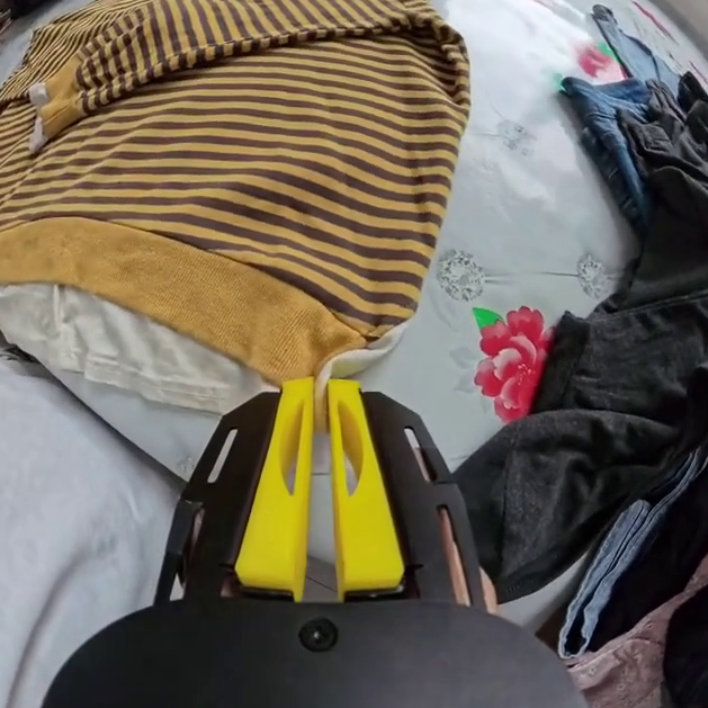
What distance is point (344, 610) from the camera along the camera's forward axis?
4.3 centimetres

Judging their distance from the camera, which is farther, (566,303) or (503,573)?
(566,303)

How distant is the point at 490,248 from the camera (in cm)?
20.8

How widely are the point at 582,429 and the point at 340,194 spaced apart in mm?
219

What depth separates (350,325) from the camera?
0.630 feet

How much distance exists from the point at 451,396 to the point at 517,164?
0.188 meters

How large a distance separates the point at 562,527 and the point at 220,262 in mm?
300

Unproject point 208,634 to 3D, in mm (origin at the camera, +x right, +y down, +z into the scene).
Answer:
(-23, 47, 36)

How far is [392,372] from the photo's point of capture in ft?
0.659

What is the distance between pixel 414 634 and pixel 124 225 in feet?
0.879

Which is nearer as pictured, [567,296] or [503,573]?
[503,573]

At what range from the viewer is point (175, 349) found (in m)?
0.185

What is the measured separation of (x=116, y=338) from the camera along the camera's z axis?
183 mm

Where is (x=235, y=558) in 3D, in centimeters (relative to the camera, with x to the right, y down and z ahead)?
(-2.4, 4.3, 5.4)

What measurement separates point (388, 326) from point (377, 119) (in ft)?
0.512

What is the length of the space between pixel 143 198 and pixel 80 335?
4.49 inches

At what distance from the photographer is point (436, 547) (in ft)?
0.197

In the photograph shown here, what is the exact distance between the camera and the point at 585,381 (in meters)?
0.186

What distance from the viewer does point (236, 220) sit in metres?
0.190

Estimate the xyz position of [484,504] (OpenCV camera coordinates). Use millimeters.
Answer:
(85, 91, 177)
